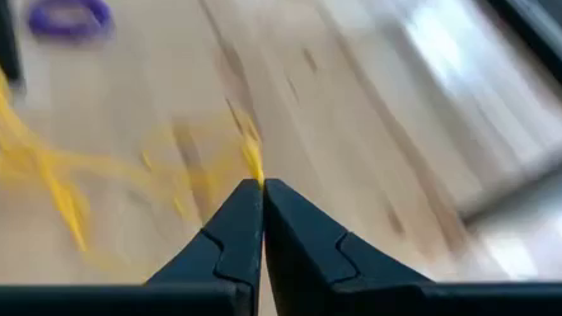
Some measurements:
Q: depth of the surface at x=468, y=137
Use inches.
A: It's 14.2in away.
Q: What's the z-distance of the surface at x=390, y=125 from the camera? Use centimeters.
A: 33.6cm from the camera.
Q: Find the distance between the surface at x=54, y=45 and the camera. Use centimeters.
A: About 25.8cm.
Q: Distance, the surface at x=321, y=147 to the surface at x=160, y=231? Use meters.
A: ~0.128m
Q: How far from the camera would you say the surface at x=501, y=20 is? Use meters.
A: Approximately 0.485m.
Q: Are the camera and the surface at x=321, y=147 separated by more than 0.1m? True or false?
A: true
